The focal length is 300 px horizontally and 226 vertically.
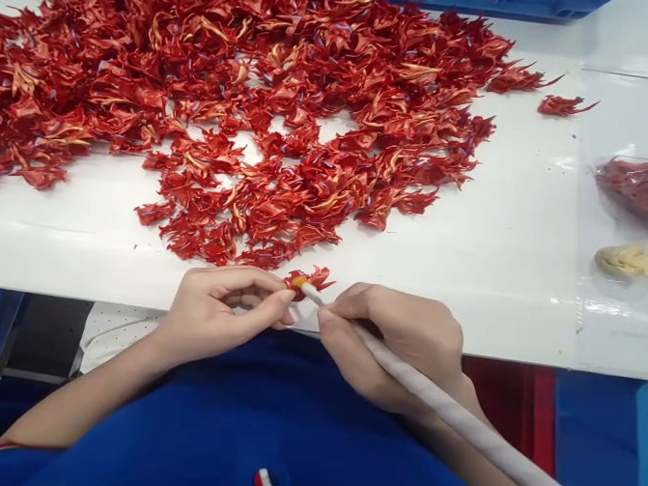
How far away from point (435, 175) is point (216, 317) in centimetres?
25.5

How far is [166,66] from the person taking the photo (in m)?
0.234

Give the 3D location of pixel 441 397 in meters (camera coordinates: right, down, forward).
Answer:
(0.045, 0.085, 0.154)

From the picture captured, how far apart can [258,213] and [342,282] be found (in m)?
0.111

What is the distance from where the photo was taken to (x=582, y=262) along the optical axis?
0.356m

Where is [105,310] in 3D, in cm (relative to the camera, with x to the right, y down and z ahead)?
(-25.3, 10.9, 31.1)

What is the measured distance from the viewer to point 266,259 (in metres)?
0.249

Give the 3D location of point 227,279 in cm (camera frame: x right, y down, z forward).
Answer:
(-6.5, 3.3, 19.9)

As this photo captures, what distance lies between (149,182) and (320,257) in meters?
0.179

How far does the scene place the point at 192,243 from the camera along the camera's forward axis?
0.773ft

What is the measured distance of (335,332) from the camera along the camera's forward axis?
6.96 inches

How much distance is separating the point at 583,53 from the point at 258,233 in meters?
0.424

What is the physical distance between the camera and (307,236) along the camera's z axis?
0.250m

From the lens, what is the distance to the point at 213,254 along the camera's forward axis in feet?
0.765

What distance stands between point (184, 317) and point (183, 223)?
98 mm

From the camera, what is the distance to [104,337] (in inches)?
12.24

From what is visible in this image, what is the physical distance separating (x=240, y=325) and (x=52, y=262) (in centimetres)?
18.3

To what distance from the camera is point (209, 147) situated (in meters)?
0.247
